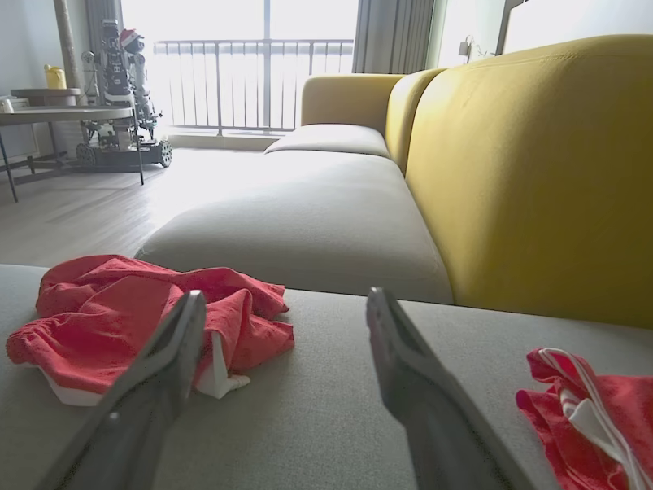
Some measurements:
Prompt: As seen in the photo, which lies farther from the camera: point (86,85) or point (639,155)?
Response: It would be point (86,85).

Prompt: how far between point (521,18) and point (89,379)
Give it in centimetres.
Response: Best guess: 165.8 cm.

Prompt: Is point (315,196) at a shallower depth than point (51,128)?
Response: Yes

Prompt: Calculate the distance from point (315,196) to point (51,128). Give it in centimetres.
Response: Around 248.8 cm.

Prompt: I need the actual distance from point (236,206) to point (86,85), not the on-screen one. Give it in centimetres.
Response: About 279.0 cm.

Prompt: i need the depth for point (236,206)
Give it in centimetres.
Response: Depth: 84.5 cm.

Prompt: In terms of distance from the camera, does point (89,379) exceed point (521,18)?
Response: No

